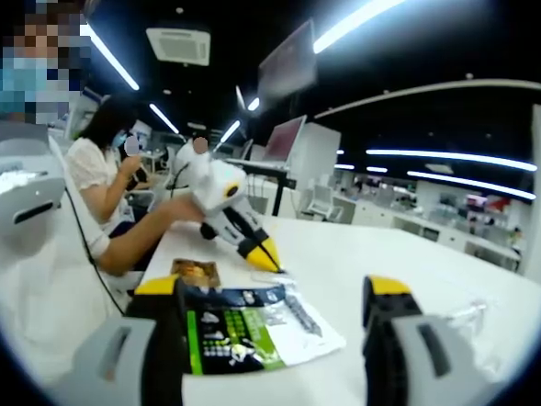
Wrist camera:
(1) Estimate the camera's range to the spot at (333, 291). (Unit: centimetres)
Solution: 24.5 centimetres
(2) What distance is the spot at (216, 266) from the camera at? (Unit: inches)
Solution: 10.1 inches
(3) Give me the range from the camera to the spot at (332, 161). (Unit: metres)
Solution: 4.224 metres
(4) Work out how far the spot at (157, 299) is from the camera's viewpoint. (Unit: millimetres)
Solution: 74 millimetres
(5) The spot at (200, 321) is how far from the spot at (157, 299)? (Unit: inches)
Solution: 3.6 inches
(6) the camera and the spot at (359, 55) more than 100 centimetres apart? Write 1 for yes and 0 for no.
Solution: 1
